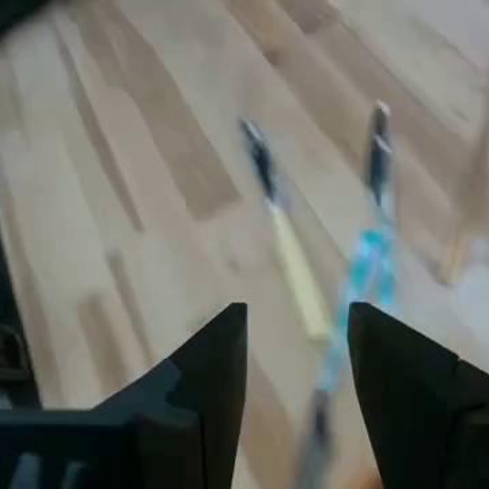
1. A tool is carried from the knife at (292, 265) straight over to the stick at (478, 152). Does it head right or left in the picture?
Right
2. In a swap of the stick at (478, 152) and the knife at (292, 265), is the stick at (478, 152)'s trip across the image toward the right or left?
Left
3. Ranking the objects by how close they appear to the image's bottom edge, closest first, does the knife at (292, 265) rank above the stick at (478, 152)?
Yes
